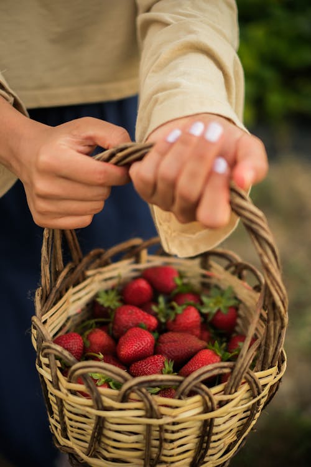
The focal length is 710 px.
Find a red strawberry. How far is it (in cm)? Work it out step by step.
Pixel: (178, 346)
Endpoints: (156, 345), (205, 346)
Size in the image = √((205 − 156)² + (346 − 345)²) = 49 px
Actual size ≈ 4.2 cm
Depth = focal length × actual size / size in the image = 710 × 4.2 / 49 = 60.9 cm
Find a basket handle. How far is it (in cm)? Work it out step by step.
Pixel: (238, 208)
Endpoints: (46, 228), (281, 277)
Size in the image = √((281 − 46)² + (277 − 228)²) = 240 px
Actual size ≈ 17.6 cm
Depth = focal length × actual size / size in the image = 710 × 17.6 / 240 = 52.1 cm
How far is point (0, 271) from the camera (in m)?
0.738
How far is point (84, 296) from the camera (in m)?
0.672
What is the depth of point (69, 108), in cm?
70.4
